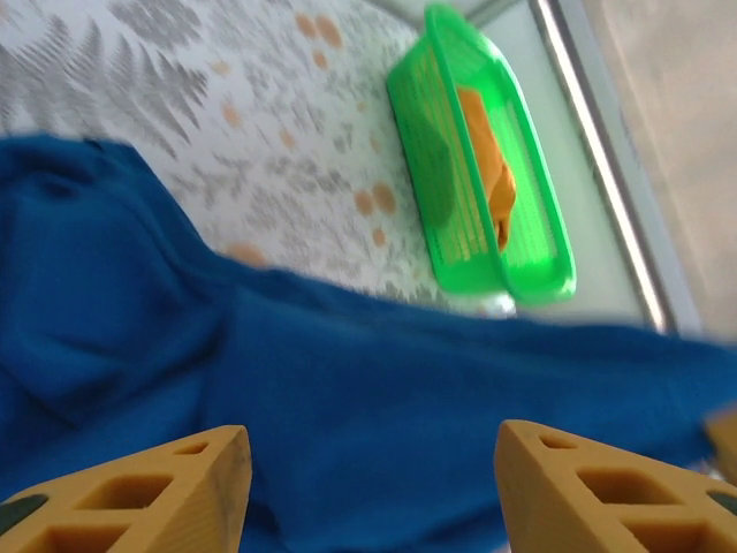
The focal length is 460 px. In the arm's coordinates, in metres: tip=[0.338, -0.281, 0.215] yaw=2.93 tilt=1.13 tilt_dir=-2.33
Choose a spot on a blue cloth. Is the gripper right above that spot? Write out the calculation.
Blue cloth: pixel (142, 340)
Spot straight below the gripper: (65, 472)
Offset right in the picture: about 0.007 m
Offset up in the picture: about 0.059 m
Picture right, in the arm's axes = (cos(yaw), sin(yaw)) = (cos(2.93), sin(2.93)) = (-0.978, 0.210)
Picture up, in the arm's axes = (-sin(yaw), cos(yaw)) = (-0.210, -0.978)
Move = offset right * picture right + offset up * picture up = 0.007 * (-0.978, 0.210) + 0.059 * (-0.210, -0.978) = (-0.019, -0.056) m
Target = tip + move = (0.338, -0.281) + (-0.019, -0.056) = (0.319, -0.337) m
Distance to move = sqrt((-0.019)^2 + (-0.056)^2) = 0.059 m
Lined up (within 0.02 m)? 0.059 >= 0.02, so no
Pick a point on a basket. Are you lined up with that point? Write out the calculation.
Basket: pixel (454, 250)
Spot straight below the gripper: (65, 472)
Offset right in the picture: about 0.318 m
Offset up in the picture: about 0.232 m
Picture right, in the arm's axes = (cos(yaw), sin(yaw)) = (cos(2.93), sin(2.93)) = (-0.978, 0.210)
Picture up, in the arm's axes = (-sin(yaw), cos(yaw)) = (-0.210, -0.978)
Move = offset right * picture right + offset up * picture up = 0.318 * (-0.978, 0.210) + 0.232 * (-0.210, -0.978) = (-0.360, -0.160) m
Target = tip + move = (0.338, -0.281) + (-0.360, -0.160) = (-0.022, -0.441) m
Distance to move = sqrt((-0.360)^2 + (-0.160)^2) = 0.394 m
Lined up (within 0.02 m)? 0.394 >= 0.02, so no
